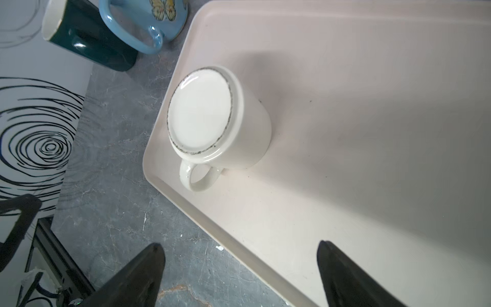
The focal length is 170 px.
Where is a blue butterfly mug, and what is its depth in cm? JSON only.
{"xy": [161, 16], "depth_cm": 25.7}
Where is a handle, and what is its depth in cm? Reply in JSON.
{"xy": [203, 183], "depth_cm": 21.5}
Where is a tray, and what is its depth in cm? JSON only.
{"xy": [369, 77], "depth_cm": 16.0}
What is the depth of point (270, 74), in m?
0.206
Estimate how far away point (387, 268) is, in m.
0.139
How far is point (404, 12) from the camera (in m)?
0.150
